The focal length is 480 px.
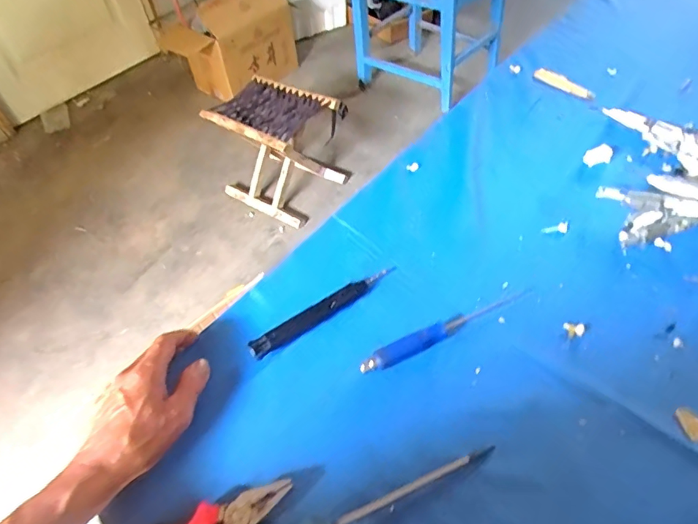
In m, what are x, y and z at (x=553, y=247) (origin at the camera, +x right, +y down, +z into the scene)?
(0.232, -0.017, 0.550)

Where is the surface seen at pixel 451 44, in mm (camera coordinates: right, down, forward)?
(339, -718, 1603)

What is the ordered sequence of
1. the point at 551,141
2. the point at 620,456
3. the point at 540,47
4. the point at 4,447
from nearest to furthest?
the point at 620,456, the point at 551,141, the point at 540,47, the point at 4,447

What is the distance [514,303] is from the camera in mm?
500

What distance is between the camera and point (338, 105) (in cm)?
137.3

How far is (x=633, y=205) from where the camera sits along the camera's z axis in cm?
55.0

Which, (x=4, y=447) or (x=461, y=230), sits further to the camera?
(x=4, y=447)

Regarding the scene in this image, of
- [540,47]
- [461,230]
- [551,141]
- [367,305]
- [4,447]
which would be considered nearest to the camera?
[367,305]

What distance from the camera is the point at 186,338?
48.3 cm

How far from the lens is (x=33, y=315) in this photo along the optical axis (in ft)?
4.314

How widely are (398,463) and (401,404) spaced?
5.2 centimetres

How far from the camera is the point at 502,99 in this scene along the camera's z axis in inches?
28.81

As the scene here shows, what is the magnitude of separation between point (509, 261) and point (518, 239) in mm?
37

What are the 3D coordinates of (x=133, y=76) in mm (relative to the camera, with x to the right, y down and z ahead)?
(-905, -779, 2037)

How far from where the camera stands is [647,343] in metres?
0.461

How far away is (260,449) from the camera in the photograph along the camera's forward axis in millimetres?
433

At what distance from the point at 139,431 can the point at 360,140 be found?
1.380 metres

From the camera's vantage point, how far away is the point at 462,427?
423 mm

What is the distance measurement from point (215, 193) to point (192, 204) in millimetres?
83

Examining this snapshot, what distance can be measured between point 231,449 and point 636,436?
1.138ft

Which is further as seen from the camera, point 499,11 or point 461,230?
point 499,11

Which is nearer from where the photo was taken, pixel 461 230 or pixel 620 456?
pixel 620 456

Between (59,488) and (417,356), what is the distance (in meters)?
0.310
